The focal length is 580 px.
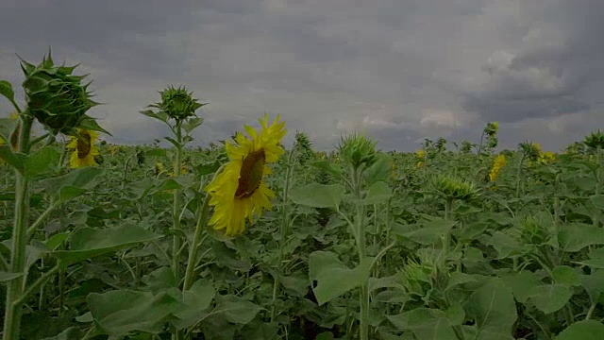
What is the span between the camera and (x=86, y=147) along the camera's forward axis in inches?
107

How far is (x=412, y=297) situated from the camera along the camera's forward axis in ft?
3.62

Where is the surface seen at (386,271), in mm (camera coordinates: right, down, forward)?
(323, 388, 2209)

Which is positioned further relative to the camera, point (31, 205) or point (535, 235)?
point (31, 205)

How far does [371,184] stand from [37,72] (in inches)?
30.8

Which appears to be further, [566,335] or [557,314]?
[557,314]

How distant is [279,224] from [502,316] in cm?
148

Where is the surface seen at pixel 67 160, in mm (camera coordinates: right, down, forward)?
(-1002, -42, 2467)

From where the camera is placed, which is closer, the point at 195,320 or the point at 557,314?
the point at 195,320

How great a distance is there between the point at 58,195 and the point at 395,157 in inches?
235

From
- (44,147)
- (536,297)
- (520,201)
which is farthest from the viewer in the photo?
(520,201)

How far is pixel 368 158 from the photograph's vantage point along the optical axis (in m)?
1.39

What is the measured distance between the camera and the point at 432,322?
1.05 metres

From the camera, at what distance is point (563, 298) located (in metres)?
1.20

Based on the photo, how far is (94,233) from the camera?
3.41ft

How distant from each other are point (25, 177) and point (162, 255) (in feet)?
2.72

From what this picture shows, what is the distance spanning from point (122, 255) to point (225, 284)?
40 cm

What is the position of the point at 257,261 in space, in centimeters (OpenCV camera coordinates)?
(-18, 36, 228)

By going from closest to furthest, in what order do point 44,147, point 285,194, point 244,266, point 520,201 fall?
point 44,147
point 244,266
point 285,194
point 520,201

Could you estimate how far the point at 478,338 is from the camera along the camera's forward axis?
110 centimetres

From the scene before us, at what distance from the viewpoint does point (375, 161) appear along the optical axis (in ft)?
4.66

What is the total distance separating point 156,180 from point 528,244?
97 centimetres

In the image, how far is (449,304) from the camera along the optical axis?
1.07 m
